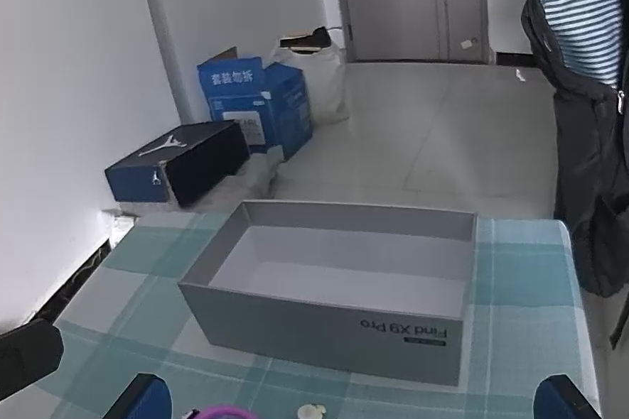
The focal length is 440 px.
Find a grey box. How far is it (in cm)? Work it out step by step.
Pixel: (353, 288)
Opposite edges: (191, 267), (467, 300)
Size in pixels = √((467 − 191)² + (300 − 267)²) = 278 px
Physical size ≈ 19.7 cm
Distance from the camera = focal length × physical size ÷ size in pixels = 440 × 19.7 ÷ 278 = 31.2 cm
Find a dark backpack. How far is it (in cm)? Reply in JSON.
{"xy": [622, 28], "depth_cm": 35.2}
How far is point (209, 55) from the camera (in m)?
1.441
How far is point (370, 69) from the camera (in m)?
2.275
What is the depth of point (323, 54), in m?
1.508
